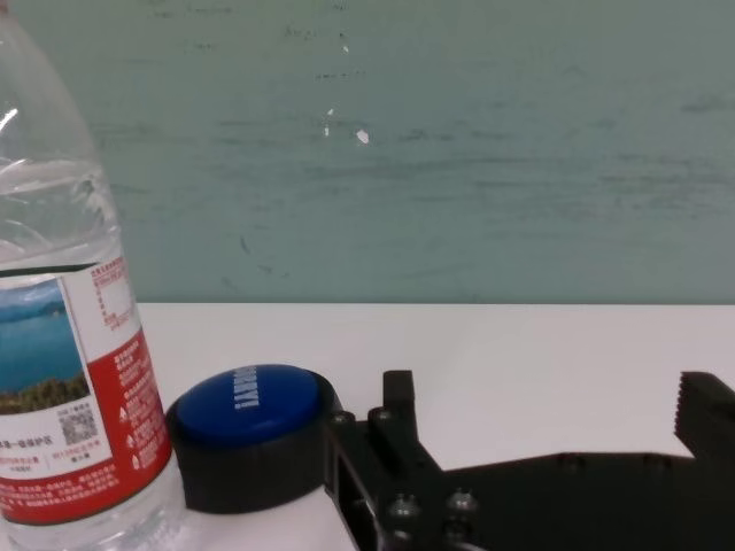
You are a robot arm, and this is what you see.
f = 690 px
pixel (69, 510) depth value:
23.5 centimeters.
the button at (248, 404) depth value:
30.4 centimeters.
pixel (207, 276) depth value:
55.7 centimeters.
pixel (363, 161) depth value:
48.9 centimeters.
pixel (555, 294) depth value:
48.4 centimeters.
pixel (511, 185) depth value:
46.6 centimeters.
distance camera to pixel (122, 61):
51.3 centimeters.
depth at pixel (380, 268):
51.3 centimeters.
